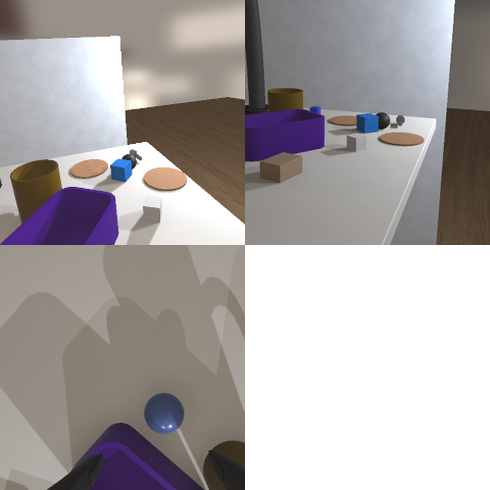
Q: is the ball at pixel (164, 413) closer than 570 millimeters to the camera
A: Yes
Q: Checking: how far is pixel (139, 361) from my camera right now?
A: I'd estimate 290 millimeters.
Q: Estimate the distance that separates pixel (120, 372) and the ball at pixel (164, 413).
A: Around 87 millimeters, point to point.
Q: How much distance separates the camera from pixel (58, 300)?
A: Pixel (58, 300) sits about 300 millimeters away.
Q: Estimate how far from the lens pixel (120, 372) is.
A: Close to 294 millimeters.
